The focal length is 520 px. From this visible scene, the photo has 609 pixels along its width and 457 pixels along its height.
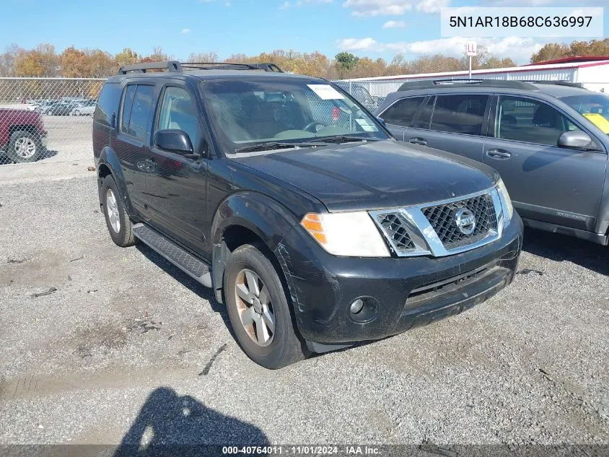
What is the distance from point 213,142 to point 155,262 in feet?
7.45

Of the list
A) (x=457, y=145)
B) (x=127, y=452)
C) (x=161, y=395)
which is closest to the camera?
(x=127, y=452)

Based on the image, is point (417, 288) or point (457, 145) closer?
point (417, 288)

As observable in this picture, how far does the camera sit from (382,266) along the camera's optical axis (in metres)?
2.79

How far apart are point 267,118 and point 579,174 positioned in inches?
118

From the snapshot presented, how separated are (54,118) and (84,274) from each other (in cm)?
1652

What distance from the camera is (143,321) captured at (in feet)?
13.6

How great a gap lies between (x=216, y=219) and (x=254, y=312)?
0.70 m

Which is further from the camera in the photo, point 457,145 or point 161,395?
point 457,145

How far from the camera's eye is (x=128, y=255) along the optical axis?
5.75 m

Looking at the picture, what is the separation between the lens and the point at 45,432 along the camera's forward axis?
9.30 ft

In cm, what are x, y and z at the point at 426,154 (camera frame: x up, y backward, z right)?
(55, -385, 91)

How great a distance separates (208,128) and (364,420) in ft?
7.41

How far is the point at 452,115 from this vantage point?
242 inches

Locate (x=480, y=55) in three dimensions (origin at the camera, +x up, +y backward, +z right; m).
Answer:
(23.36, -69.80, 23.89)

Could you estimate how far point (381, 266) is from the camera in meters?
2.78

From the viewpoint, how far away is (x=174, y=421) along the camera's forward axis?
9.49 feet

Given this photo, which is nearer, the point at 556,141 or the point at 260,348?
the point at 260,348

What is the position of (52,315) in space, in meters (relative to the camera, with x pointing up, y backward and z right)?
(-0.73, -4.29, -2.10)

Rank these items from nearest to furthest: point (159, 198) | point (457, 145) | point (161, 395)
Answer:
point (161, 395) → point (159, 198) → point (457, 145)

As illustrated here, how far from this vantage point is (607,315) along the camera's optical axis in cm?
405

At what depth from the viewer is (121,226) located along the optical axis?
5.74 meters

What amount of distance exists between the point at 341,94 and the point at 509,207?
1960 millimetres
